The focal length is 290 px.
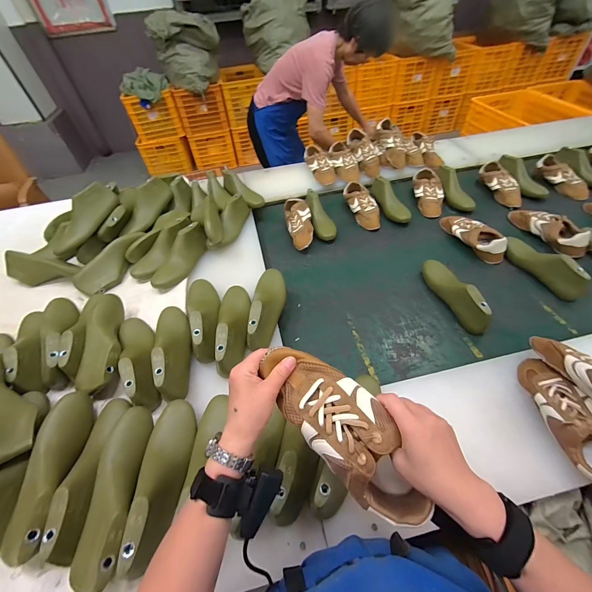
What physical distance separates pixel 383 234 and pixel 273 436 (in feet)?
2.557

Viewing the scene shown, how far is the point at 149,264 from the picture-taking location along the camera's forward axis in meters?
0.893

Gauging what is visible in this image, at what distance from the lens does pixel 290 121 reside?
62.08 inches

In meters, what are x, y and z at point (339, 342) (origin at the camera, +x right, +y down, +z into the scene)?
(0.115, 0.122, 0.749)

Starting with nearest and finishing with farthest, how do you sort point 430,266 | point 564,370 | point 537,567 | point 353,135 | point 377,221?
point 537,567
point 564,370
point 430,266
point 377,221
point 353,135

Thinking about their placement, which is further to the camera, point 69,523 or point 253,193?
point 253,193

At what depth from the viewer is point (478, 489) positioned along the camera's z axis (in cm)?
27.7

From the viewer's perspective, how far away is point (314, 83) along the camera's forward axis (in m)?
1.347

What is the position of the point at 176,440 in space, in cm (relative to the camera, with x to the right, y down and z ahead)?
(-22.0, 26.7, 52.7)

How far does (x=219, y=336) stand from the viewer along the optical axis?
62.2 centimetres

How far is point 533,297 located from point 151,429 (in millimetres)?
1001

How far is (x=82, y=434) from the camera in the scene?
54.8 cm

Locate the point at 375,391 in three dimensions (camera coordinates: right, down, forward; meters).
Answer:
(0.161, 0.192, 0.575)

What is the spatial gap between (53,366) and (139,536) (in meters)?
0.404

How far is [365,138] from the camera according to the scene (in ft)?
3.922

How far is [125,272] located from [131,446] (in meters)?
0.567

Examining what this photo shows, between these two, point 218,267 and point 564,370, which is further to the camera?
point 218,267

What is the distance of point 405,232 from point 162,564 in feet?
3.356

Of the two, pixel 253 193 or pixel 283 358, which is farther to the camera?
pixel 253 193

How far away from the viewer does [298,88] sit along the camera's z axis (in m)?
1.414

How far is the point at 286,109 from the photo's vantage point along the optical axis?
1535 millimetres

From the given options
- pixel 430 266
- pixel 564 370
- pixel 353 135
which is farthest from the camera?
pixel 353 135

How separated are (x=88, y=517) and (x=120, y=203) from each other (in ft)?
2.851
